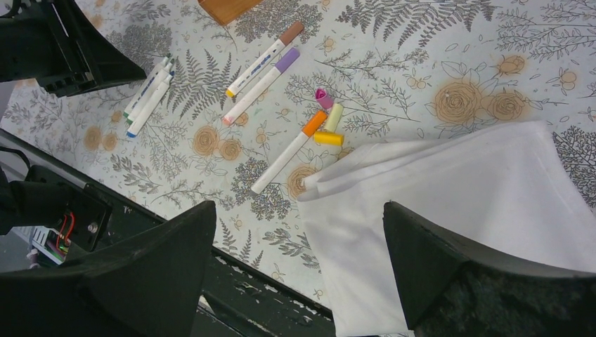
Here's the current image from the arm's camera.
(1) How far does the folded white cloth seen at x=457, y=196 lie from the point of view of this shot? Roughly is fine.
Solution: 0.25 m.
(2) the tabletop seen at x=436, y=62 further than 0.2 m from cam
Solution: Yes.
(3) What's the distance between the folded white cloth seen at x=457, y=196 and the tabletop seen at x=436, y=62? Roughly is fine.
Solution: 0.14 m.
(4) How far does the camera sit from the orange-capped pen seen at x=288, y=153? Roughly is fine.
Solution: 0.33 m.
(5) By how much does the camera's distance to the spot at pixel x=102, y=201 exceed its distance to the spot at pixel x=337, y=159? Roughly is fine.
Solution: 0.11 m.
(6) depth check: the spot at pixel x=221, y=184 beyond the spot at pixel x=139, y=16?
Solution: No.
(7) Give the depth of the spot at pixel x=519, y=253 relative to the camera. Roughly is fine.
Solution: 0.22 m.
